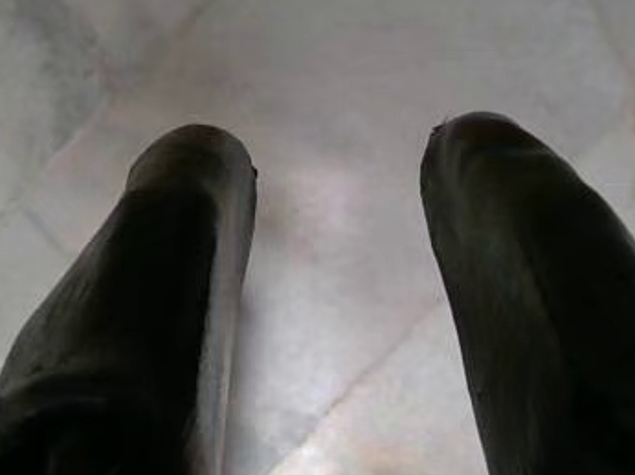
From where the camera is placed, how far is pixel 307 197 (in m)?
0.660

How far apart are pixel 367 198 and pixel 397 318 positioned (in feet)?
0.364

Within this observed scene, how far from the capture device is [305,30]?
654mm

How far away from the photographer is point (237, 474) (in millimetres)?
672

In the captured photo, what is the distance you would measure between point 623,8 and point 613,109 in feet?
0.303

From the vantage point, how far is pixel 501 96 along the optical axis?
0.668 m

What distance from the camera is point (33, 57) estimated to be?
2.093ft

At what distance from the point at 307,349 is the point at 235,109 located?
224 millimetres

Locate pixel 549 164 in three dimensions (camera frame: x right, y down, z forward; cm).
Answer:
(2.9, -0.9, 9.3)

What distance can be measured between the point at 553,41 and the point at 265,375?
39.9 centimetres

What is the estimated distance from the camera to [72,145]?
2.114 feet

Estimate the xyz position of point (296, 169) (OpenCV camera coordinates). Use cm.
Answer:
(-2.0, -6.0, 65.8)

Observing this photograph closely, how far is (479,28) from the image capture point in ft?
2.178

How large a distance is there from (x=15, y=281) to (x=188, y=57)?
248 millimetres

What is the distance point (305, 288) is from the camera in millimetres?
666

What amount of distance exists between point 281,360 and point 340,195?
15.7 cm

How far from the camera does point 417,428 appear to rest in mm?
680

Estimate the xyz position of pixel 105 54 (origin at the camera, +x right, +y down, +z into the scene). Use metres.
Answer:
(-0.186, -0.161, 0.643)
